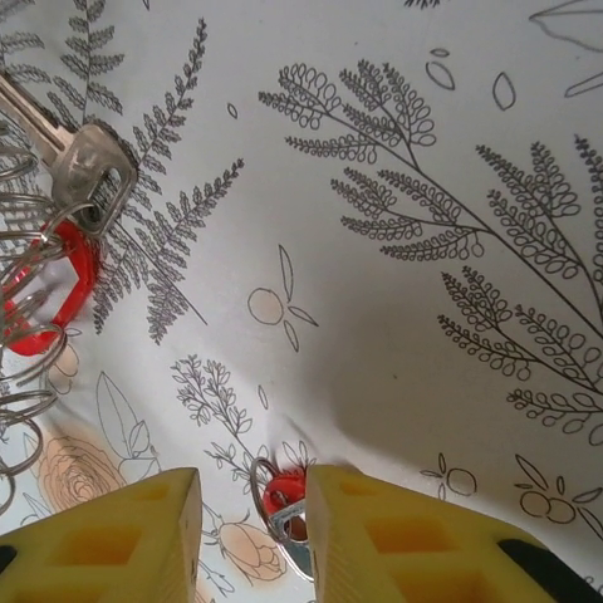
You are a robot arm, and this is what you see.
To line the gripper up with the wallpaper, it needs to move 0.9 inches right.
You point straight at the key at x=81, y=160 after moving 1.6 inches left and 2.1 inches up.
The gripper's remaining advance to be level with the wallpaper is 0.7 inches.
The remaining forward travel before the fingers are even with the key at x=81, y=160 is 2.1 inches.
